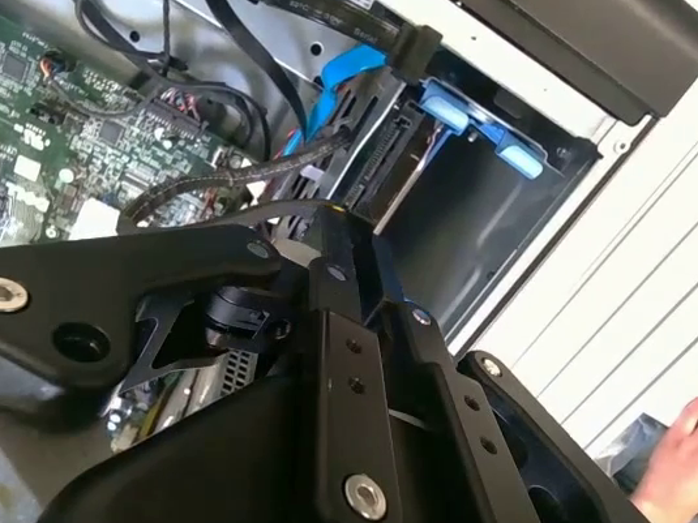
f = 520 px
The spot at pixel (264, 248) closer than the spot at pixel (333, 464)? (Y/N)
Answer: N
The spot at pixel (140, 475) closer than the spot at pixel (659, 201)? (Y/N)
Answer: Y
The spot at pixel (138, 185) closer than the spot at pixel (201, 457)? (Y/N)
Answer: N
